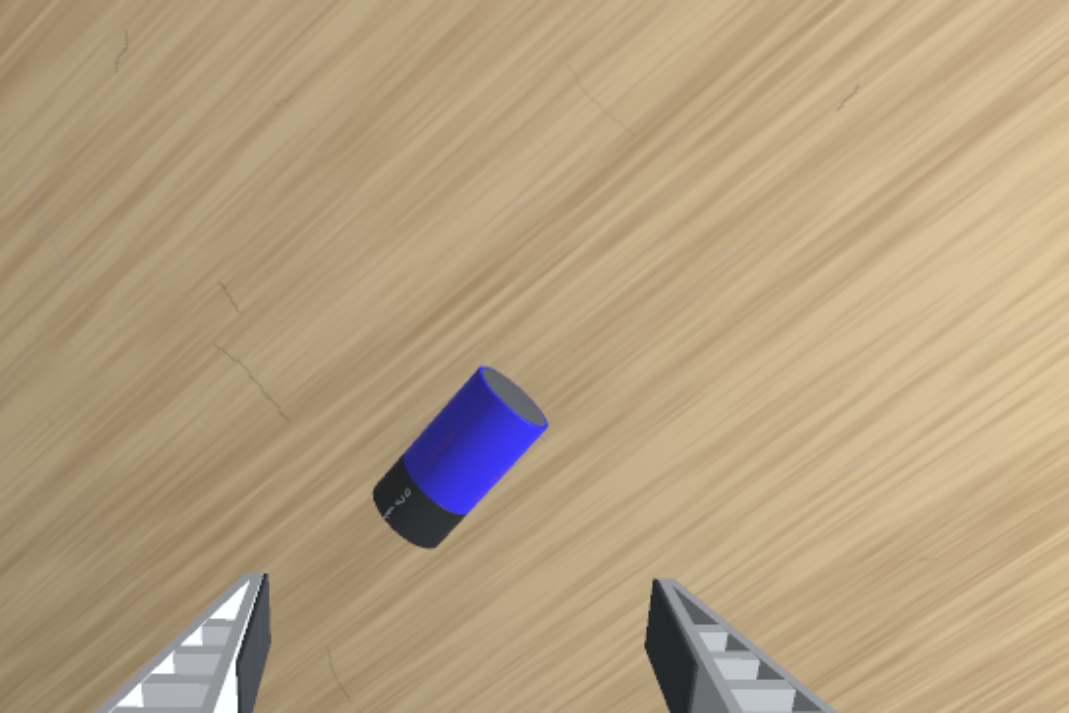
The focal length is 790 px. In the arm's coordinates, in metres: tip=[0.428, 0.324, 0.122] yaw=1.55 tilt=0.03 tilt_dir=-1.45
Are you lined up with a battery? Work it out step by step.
Battery: pixel (458, 458)
Going straight down, the gripper lands at: (457, 449)
Error right in the image: about 0.000 m
Error up in the image: about -0.003 m
Image right, in the arm's axes = (cos(yaw), sin(yaw)) = (cos(1.55), sin(1.55)) = (0.021, 1.000)
Image up, in the arm's axes = (-sin(yaw), cos(yaw)) = (-1.000, 0.021)
Move = error right * image right + error up * image up = 0.000 * (0.021, 1.000) + (-0.003) * (-1.000, 0.021) = (0.003, 0.000) m
New position = tip + move = (0.428, 0.324) + (0.003, 0.000) = (0.431, 0.324) m
Distance to move = sqrt(0.003^2 + 0.000^2) = 0.003 m
Lined up (within 0.02 m)? 0.003 < 0.02, so yes
